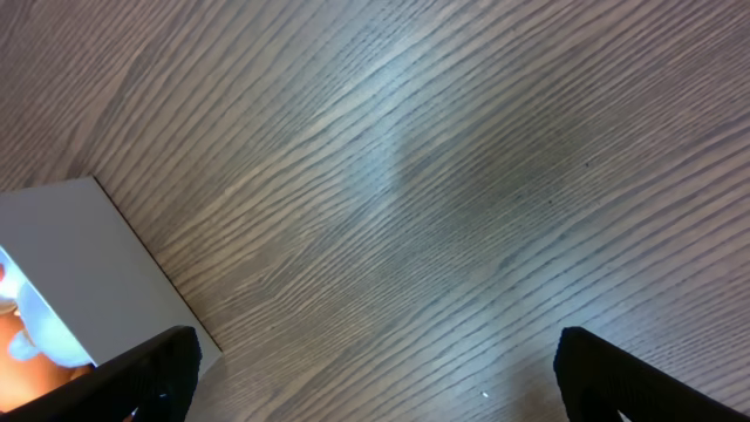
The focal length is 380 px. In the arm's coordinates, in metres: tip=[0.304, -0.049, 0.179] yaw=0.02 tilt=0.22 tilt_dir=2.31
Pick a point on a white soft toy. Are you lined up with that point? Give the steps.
White soft toy: pixel (45, 338)
Spot straight below the gripper: (411, 190)
Offset right in the picture: about -0.270 m
Offset up in the picture: about -0.112 m
Picture right, in the arm's axes = (cos(yaw), sin(yaw)) = (cos(0.02), sin(0.02)) = (1.000, 0.020)
Picture up, in the arm's axes = (-sin(yaw), cos(yaw)) = (-0.020, 1.000)
Move = offset right * picture right + offset up * picture up = -0.270 * (1.000, 0.020) + (-0.112) * (-0.020, 1.000) = (-0.268, -0.117) m
New position = tip + move = (0.304, -0.049) + (-0.268, -0.117) = (0.036, -0.166) m
Distance to move = sqrt((-0.268)^2 + (-0.117)^2) = 0.292 m
Lined up (within 0.02 m)? 0.292 >= 0.02, so no
